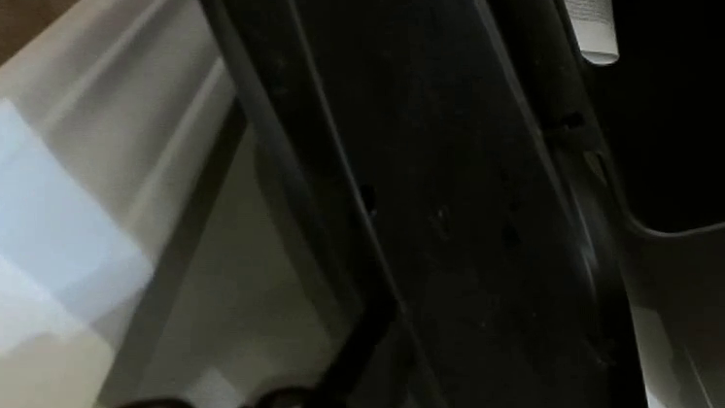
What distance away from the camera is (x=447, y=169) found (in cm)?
33.7

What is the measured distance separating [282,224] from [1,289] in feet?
0.377

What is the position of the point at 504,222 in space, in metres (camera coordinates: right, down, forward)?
(0.078, 0.010, 0.382)

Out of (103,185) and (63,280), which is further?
(103,185)

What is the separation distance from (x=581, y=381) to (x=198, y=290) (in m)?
0.272

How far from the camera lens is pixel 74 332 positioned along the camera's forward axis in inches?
7.10

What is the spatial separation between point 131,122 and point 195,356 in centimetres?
8.0

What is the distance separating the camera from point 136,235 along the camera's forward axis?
8.35 inches

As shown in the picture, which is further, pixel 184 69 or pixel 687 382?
pixel 687 382

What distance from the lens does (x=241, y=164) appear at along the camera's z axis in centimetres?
27.2

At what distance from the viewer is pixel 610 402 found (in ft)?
1.409

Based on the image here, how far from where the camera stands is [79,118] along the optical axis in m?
0.227

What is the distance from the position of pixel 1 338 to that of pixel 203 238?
0.076m

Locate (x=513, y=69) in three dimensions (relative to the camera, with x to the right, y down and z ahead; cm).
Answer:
(9.3, -8.3, 43.7)

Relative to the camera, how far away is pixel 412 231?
29.2cm

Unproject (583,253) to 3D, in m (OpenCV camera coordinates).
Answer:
(0.155, 0.034, 0.485)

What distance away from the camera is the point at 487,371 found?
0.316 meters

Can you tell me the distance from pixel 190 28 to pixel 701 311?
58.7 cm

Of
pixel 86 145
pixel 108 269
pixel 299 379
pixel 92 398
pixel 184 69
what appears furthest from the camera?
pixel 184 69

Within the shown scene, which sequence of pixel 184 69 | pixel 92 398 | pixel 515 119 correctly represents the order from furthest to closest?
pixel 515 119 > pixel 184 69 > pixel 92 398

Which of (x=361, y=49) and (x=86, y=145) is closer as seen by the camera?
(x=86, y=145)

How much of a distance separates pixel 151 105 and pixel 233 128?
0.114ft

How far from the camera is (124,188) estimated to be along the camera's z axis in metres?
0.220
